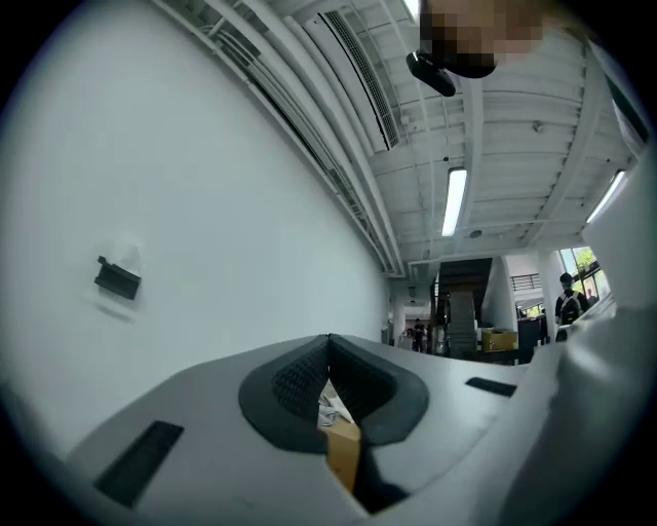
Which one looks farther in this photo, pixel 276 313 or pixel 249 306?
pixel 276 313

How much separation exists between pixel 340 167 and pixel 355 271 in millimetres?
1305

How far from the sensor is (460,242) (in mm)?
2325

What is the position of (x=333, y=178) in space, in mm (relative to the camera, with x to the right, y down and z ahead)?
(75, -961, 1660)

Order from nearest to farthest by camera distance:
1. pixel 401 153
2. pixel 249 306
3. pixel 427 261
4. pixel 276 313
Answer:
pixel 249 306 < pixel 276 313 < pixel 401 153 < pixel 427 261

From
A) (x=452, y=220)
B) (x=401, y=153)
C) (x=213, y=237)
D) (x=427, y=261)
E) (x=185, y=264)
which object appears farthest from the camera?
(x=427, y=261)

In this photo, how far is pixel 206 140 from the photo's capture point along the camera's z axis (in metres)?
0.594

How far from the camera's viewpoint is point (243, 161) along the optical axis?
80.8 cm

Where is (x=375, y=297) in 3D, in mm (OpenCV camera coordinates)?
(899, 669, 2755)

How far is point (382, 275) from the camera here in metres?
3.343

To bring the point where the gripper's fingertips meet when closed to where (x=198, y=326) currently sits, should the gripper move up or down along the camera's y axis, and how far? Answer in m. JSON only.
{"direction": "down", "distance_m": 0.241}

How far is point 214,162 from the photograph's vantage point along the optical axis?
64.9 centimetres

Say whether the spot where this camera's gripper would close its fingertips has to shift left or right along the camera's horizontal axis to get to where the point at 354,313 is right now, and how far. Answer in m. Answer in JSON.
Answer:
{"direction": "right", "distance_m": 0.358}

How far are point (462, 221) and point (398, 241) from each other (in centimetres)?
120.2

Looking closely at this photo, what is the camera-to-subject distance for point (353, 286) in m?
1.989

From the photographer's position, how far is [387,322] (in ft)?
10.714

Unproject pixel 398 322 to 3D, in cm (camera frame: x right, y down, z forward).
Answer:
(183.8, 154.9, 359.0)

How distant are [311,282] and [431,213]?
1.935m

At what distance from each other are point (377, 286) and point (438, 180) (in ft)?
6.803

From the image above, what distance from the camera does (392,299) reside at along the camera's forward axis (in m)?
3.785

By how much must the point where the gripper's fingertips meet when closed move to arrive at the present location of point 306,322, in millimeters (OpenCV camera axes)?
(-167, 425, 1057)

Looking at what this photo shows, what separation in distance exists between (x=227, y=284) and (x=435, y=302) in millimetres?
4122

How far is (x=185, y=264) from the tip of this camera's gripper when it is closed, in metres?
0.761

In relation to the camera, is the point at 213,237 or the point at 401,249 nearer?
the point at 213,237

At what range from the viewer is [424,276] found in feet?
11.999

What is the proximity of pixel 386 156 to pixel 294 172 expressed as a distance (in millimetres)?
1077

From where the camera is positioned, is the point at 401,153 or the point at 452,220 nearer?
the point at 401,153
